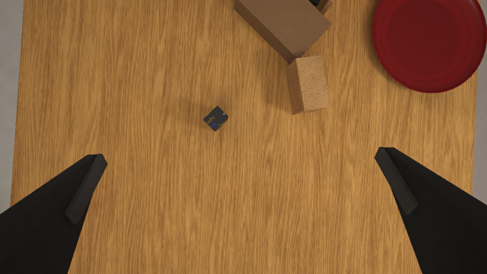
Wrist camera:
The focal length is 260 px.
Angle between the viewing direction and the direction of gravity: 4 deg
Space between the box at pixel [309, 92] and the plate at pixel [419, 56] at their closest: 10.4 cm
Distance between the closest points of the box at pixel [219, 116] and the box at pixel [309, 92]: 10.1 cm
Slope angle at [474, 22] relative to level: 23 deg
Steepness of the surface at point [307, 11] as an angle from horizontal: 0 deg
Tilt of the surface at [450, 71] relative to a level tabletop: 16 deg
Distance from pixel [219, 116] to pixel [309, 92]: 12.4 cm
